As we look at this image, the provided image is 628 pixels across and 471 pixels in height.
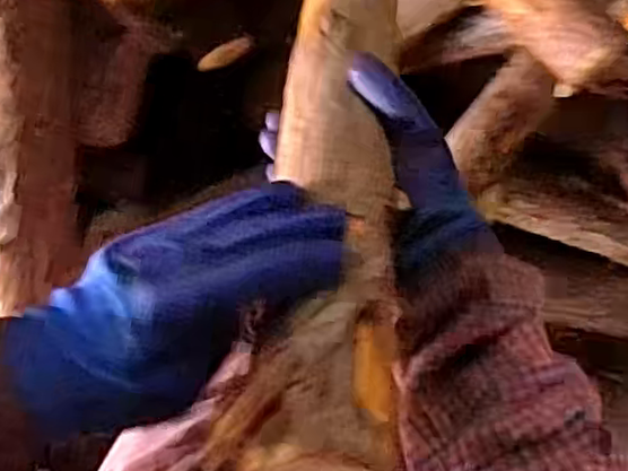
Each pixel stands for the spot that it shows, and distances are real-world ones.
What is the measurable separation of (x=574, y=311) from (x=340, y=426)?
100.7 cm

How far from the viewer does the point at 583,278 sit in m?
1.219

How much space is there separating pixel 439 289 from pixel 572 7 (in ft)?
1.404

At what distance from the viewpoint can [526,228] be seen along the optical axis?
1148 mm

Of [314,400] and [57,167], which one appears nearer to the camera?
[314,400]

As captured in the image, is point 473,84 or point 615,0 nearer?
point 615,0

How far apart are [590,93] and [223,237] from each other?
0.852 meters

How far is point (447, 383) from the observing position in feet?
1.320

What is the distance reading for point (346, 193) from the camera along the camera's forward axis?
15.90 inches

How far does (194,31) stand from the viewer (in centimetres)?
106.0

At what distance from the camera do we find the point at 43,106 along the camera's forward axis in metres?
0.884

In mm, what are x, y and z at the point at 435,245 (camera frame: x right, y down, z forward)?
(67, 5, 424)

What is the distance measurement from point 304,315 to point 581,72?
0.494 meters

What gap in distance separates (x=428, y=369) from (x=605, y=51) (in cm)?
46.6

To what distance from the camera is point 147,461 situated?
0.501 metres

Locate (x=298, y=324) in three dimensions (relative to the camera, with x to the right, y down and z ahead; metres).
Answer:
(-0.007, 0.040, 0.350)

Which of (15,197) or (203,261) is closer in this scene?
(203,261)

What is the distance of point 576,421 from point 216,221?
0.649 ft

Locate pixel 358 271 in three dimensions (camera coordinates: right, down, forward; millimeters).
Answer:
(21, 17, 371)

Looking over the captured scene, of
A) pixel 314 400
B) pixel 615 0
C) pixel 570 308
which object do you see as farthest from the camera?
pixel 570 308

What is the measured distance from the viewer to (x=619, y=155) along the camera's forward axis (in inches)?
43.60

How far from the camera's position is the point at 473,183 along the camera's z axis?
0.877m

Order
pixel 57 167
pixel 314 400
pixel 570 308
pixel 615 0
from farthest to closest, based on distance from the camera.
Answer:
1. pixel 570 308
2. pixel 57 167
3. pixel 615 0
4. pixel 314 400
